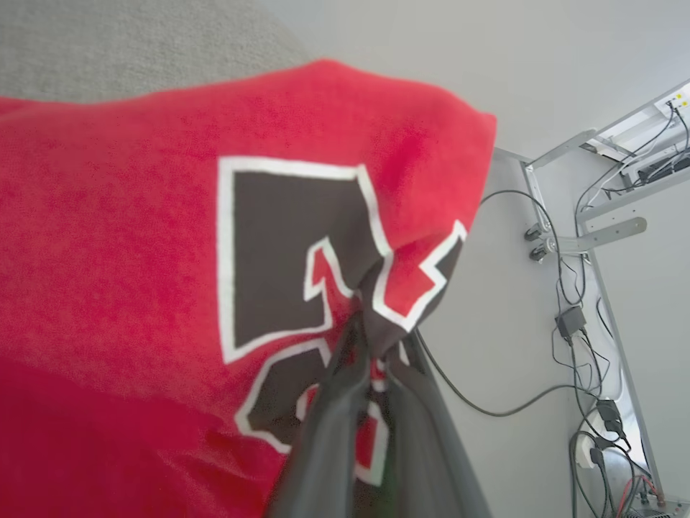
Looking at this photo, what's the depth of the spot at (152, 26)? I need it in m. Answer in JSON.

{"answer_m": 0.222}

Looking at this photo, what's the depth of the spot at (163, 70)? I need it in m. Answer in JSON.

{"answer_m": 0.214}

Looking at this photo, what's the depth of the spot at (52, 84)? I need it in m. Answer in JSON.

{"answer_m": 0.173}

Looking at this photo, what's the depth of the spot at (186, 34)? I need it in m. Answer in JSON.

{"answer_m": 0.235}

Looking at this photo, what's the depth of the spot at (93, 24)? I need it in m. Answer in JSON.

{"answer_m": 0.198}

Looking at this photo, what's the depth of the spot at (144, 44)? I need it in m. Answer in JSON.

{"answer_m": 0.213}

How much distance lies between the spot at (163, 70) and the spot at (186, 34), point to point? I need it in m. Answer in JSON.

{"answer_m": 0.041}

